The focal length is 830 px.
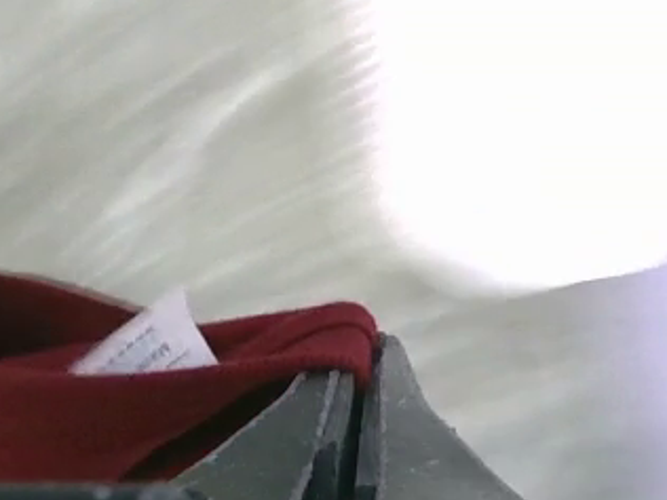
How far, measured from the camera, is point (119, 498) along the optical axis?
34 millimetres

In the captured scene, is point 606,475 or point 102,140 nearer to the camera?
point 102,140

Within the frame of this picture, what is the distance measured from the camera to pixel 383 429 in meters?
0.096

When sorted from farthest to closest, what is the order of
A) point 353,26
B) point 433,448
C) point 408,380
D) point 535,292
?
point 535,292 → point 353,26 → point 408,380 → point 433,448

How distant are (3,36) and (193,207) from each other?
122 mm

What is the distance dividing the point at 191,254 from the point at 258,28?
139 millimetres

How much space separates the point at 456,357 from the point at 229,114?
0.728ft

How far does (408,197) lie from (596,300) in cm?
20.9

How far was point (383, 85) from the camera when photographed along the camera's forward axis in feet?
1.749

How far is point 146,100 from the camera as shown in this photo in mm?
441

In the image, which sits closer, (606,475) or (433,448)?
(433,448)

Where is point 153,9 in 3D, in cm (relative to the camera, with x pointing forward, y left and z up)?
(44.6, 9.5, 12.7)

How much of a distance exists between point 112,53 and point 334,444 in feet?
1.236

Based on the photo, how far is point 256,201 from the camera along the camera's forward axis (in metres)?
0.474

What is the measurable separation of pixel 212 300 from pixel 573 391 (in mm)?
310

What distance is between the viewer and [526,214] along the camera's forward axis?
23.57 inches

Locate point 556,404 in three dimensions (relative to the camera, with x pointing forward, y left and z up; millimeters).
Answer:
(608, -167, -116)

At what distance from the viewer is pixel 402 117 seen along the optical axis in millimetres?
535

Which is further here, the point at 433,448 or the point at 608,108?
the point at 608,108

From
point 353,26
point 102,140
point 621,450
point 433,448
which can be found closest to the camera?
point 433,448

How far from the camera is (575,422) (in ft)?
2.031

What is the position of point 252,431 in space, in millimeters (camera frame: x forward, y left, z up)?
(97, 9, -21)

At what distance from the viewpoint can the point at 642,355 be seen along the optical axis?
0.677 m
